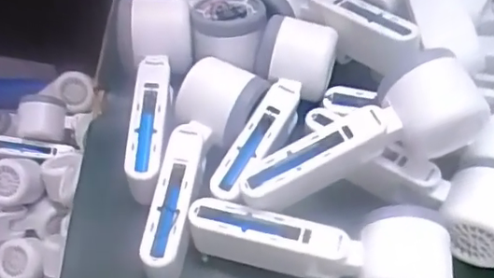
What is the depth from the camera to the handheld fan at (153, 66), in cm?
42.5
